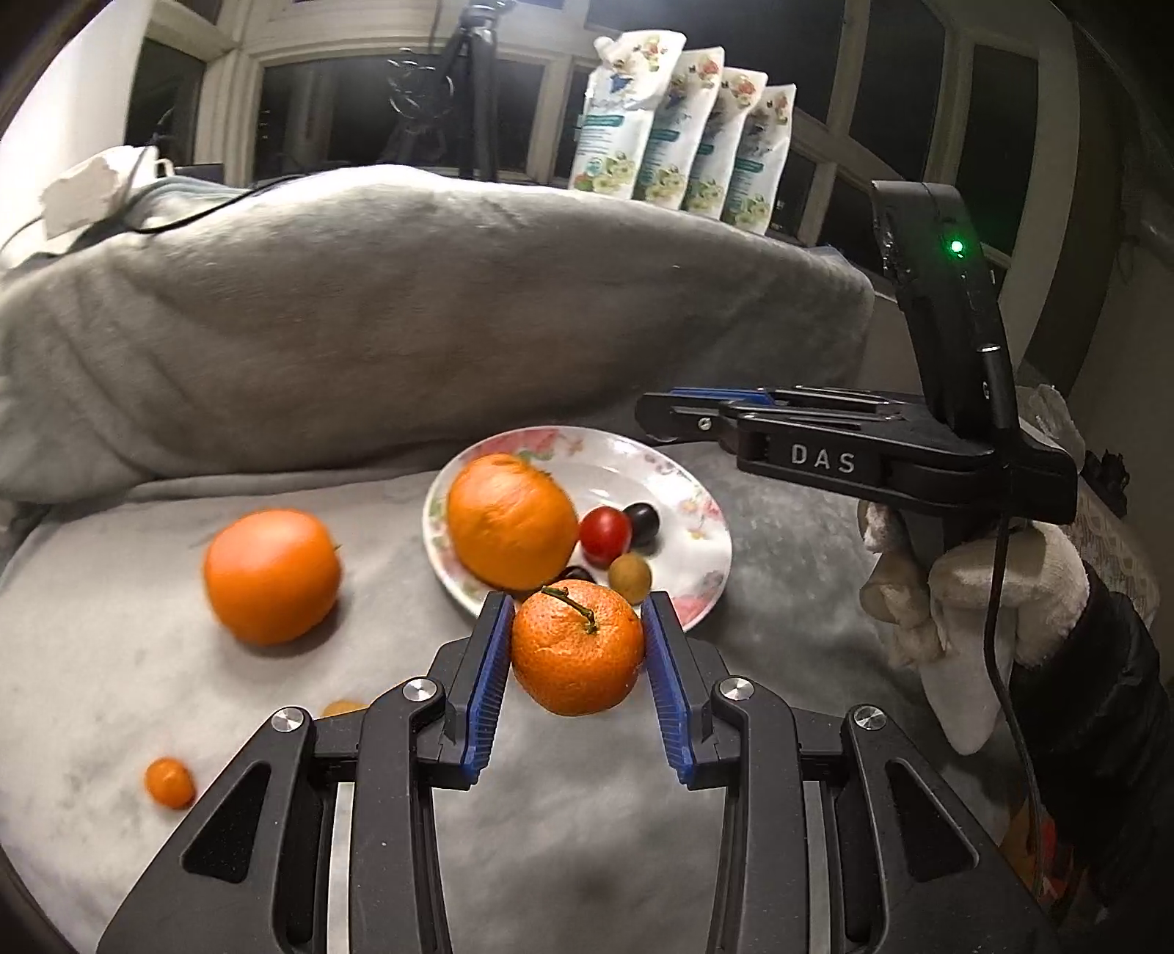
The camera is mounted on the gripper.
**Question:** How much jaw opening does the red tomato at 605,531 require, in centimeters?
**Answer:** About 3.2 centimeters

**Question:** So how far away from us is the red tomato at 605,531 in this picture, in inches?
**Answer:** About 9.9 inches

